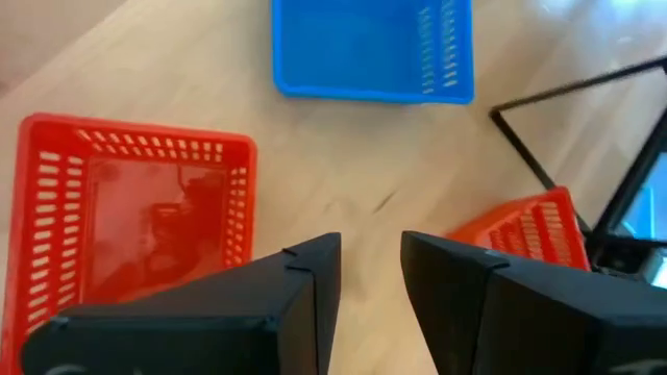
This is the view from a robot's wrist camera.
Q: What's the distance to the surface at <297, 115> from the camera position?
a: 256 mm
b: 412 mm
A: a
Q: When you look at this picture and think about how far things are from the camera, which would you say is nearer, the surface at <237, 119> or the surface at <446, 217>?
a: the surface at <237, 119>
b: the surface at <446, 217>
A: a
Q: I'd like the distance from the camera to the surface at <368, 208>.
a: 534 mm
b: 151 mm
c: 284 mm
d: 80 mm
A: c
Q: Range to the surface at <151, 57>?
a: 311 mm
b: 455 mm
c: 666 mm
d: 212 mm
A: d
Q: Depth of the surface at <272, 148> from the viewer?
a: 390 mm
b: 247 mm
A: b
